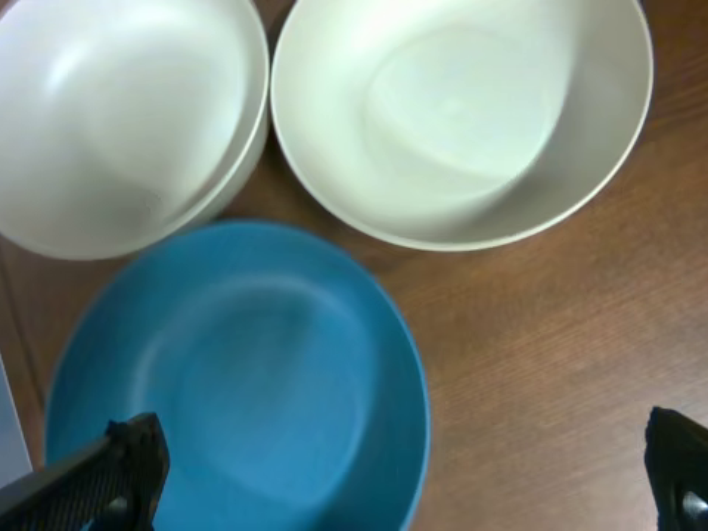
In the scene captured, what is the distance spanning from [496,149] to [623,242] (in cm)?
9.2

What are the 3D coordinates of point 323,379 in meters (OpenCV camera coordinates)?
(-0.017, 0.067, 0.283)

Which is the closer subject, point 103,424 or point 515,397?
point 515,397

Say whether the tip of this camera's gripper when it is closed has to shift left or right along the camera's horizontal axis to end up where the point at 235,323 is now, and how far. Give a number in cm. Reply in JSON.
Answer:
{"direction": "left", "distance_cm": 8.0}

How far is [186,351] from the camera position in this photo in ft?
0.987

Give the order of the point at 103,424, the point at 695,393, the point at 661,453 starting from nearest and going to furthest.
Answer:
the point at 661,453 < the point at 695,393 < the point at 103,424

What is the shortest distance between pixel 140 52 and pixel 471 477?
1.202 ft

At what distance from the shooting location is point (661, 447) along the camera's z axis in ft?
0.264

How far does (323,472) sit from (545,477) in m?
0.121

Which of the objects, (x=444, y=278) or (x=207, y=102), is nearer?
(x=444, y=278)

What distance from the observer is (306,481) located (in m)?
0.274

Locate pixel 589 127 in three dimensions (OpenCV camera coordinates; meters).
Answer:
(0.137, -0.080, 0.266)

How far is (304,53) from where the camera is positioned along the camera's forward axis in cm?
29.0

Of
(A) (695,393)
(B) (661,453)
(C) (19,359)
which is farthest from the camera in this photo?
(C) (19,359)

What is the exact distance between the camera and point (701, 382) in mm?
236

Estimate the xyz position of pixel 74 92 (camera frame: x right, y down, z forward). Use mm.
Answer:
(-201, -125, 361)

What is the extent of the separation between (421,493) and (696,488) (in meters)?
0.183

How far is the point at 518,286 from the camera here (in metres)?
0.268

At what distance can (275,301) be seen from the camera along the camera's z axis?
0.296 meters

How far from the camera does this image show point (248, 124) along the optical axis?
32.9cm

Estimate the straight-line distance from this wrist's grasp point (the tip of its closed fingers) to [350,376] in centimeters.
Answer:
18.7

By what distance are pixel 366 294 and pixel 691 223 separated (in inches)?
7.37

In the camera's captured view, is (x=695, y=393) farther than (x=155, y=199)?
No

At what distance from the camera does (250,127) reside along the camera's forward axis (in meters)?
0.327

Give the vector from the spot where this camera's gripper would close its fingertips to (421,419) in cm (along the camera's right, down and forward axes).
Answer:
(2.7, 4.5, 15.0)

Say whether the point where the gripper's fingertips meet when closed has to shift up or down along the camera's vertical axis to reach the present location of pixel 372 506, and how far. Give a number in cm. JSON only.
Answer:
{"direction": "down", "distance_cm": 9.3}

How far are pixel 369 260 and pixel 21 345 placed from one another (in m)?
0.241
